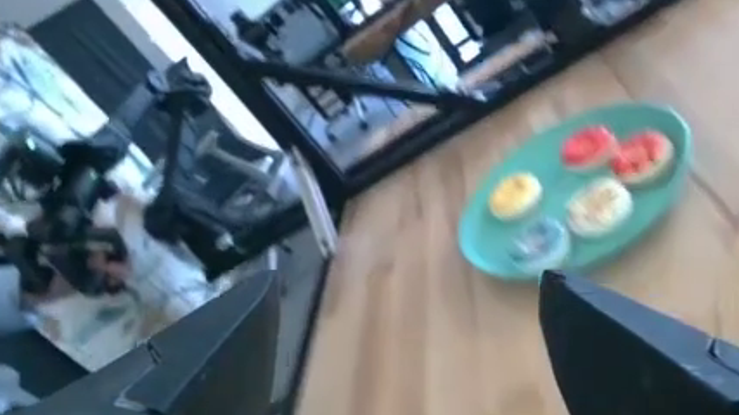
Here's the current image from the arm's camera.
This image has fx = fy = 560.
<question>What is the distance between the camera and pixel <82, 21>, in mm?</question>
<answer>3377</answer>
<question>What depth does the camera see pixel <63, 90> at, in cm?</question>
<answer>308.7</answer>
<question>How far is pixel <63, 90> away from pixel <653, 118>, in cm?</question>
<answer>330.6</answer>
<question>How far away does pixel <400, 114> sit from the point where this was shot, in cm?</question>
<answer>82.7</answer>
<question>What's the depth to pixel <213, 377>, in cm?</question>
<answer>7.0</answer>
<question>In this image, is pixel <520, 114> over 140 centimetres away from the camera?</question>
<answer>No</answer>
